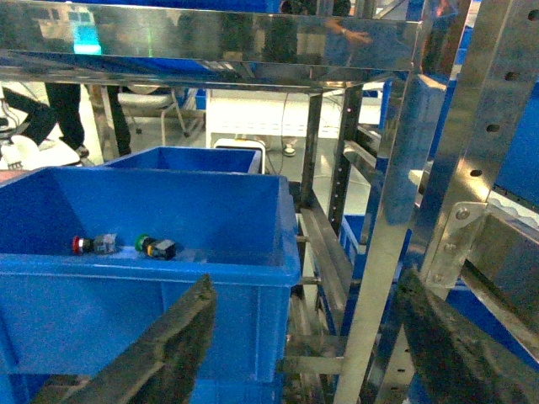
gripper move toward the large blue container at <73, 310>	left 0.229 m / down 0.208 m / forward 0.178 m
